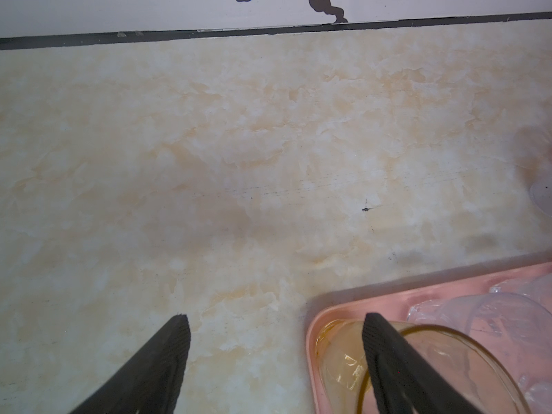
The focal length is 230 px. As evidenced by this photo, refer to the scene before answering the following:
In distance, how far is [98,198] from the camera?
26.9cm

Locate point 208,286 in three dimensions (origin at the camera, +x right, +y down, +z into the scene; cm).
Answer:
(-7.2, 7.8, 25.0)

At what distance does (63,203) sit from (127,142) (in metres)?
0.096

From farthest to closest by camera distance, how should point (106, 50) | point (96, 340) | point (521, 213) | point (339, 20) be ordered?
point (339, 20) → point (106, 50) → point (521, 213) → point (96, 340)

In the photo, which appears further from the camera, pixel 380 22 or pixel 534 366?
pixel 380 22

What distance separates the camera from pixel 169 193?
0.277m

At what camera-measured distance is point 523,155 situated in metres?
0.326

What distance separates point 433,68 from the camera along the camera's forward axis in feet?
1.202

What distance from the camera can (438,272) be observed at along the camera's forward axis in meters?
0.271

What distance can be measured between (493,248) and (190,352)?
14.18 inches

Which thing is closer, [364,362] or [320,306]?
[364,362]

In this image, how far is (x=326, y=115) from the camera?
0.325 metres

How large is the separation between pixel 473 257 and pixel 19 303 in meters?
0.492

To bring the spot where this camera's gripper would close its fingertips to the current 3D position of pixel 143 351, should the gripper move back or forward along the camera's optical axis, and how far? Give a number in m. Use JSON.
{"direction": "back", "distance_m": 0.023}

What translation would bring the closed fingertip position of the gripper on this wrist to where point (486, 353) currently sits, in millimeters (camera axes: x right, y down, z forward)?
(104, 20, 20)

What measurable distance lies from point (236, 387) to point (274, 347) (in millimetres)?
46

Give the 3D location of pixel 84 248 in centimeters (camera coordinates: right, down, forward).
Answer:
(-20.9, 4.2, 25.2)

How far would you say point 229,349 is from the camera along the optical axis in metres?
0.234

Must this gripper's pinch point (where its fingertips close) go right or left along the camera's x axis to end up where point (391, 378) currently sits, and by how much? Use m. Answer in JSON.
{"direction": "right", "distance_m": 0.040}

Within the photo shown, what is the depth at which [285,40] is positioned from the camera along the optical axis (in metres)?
0.364

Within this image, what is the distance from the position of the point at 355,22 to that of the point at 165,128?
1.251ft

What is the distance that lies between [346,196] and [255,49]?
25.8cm

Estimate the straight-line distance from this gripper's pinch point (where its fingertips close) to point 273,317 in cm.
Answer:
16.1

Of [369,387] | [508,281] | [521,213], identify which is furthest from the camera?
[521,213]

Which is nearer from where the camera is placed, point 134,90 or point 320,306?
point 320,306

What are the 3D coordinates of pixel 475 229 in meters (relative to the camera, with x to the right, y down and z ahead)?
(0.246, 0.025, 0.289)

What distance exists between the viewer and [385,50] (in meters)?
0.371
